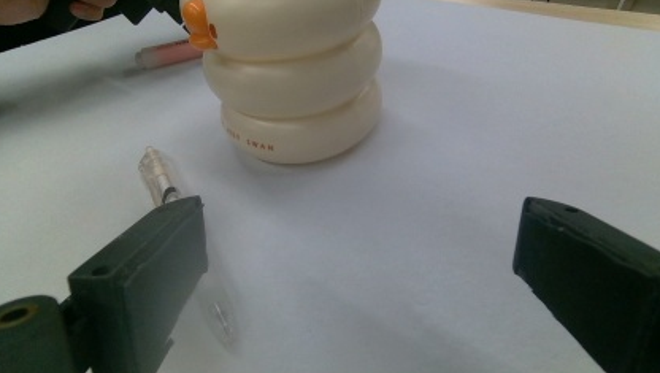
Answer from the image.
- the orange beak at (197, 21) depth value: 149mm.
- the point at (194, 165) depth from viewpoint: 217mm.
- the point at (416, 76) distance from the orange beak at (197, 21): 173mm.
